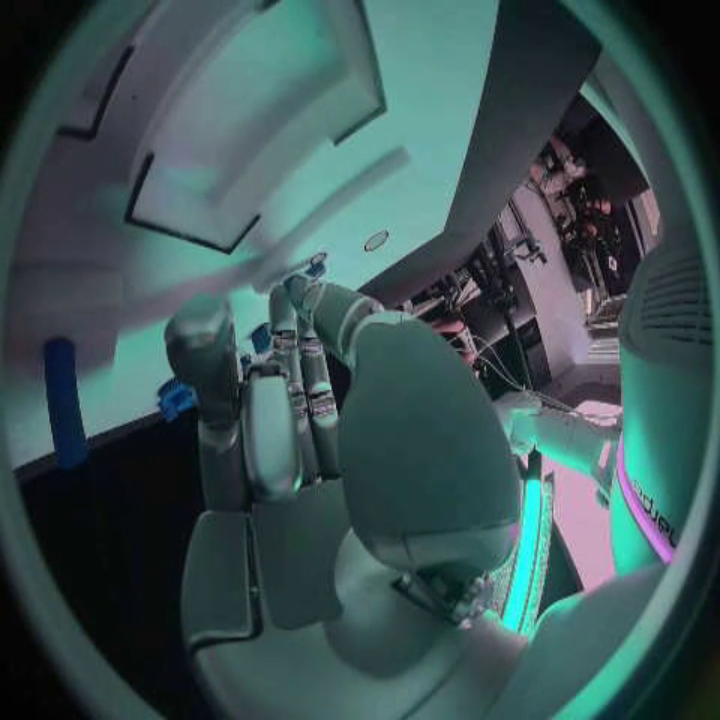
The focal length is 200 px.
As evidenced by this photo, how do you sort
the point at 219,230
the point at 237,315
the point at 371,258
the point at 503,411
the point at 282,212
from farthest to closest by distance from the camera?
the point at 503,411 > the point at 371,258 > the point at 237,315 > the point at 282,212 > the point at 219,230

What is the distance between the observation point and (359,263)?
0.596ft

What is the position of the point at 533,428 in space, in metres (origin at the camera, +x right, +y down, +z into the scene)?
(0.409, 0.125, 0.345)

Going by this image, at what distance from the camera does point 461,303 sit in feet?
4.17

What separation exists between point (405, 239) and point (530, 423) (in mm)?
441

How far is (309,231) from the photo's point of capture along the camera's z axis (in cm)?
10.5

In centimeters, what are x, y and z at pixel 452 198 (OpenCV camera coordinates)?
(9.3, -12.3, 15.6)

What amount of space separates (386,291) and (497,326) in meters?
1.19

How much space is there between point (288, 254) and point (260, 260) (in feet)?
0.06

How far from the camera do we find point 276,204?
0.257ft

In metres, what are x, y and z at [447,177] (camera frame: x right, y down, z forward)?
(0.071, -0.112, 0.121)

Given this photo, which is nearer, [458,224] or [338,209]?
[338,209]

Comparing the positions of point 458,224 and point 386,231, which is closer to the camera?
point 386,231

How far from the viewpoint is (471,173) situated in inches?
5.10

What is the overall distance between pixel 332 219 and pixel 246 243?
0.158 feet

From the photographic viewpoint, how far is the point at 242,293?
4.73 inches

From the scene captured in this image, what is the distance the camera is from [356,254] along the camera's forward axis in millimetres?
160

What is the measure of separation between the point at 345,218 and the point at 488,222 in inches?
12.89

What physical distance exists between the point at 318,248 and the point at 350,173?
4.6 centimetres

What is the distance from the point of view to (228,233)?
6.2cm

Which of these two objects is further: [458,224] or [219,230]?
[458,224]

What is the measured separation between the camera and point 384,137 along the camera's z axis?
0.233 ft

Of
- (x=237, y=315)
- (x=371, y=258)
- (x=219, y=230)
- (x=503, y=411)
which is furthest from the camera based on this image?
(x=503, y=411)
